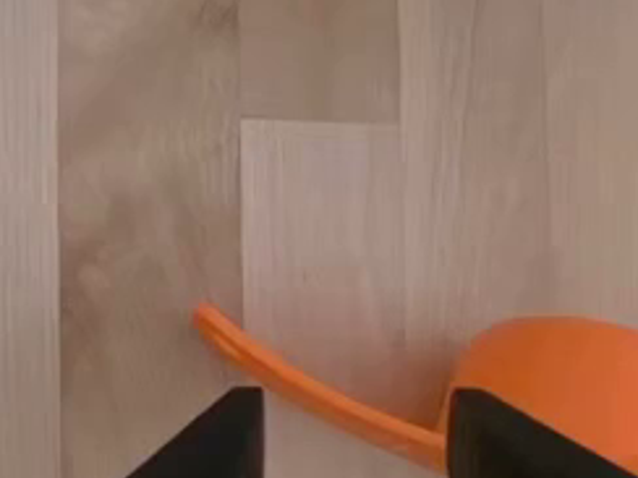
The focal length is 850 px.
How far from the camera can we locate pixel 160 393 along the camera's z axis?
0.210 meters

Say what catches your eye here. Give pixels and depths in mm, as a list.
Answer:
- orange cup (597, 416): 184 mm

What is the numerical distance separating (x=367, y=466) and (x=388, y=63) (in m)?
0.112

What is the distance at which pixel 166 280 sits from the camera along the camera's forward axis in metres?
0.215

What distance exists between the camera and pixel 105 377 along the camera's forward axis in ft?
0.678

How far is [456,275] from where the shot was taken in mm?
240

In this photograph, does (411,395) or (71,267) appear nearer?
(71,267)

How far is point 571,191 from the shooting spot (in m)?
0.255

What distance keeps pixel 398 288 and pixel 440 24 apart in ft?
0.255

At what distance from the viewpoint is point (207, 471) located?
81 mm

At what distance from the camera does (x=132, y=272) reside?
212mm

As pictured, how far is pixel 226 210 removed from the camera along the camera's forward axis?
0.222 meters

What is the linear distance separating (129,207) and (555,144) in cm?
12.7

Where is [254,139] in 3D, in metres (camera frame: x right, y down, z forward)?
(-0.017, -0.026, 0.227)

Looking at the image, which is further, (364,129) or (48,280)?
(364,129)

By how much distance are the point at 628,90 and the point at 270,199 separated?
0.120m

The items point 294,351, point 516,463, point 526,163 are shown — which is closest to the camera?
point 516,463

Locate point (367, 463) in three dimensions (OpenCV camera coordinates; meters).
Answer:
(0.013, 0.061, 0.225)
